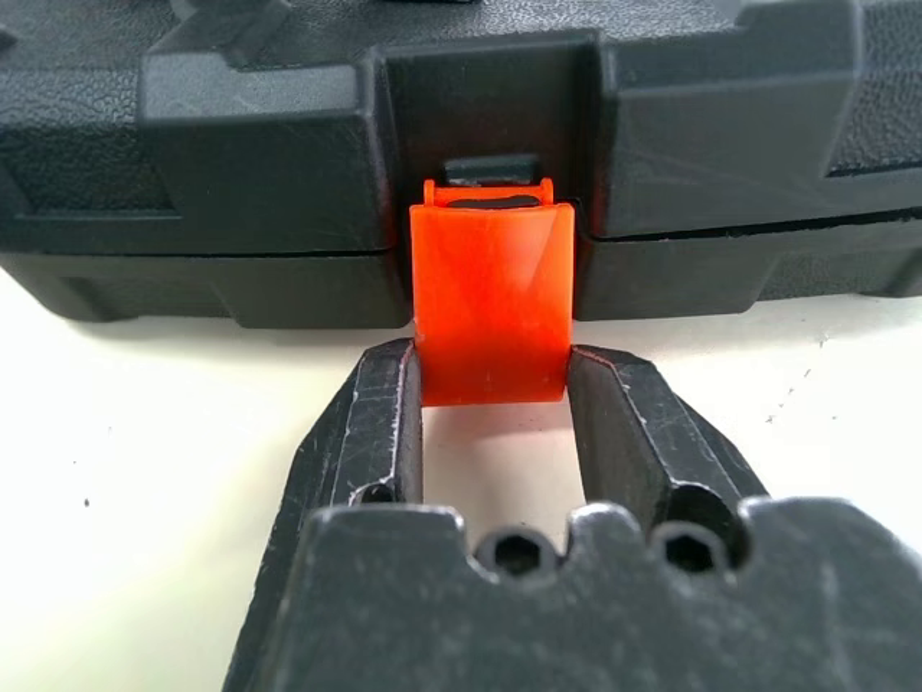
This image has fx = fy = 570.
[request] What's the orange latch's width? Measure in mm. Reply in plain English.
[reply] Around 27 millimeters across.
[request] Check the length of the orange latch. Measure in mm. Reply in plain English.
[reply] Best guess, 38 millimeters.
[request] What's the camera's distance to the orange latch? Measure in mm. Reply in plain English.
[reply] It's about 95 millimeters away.
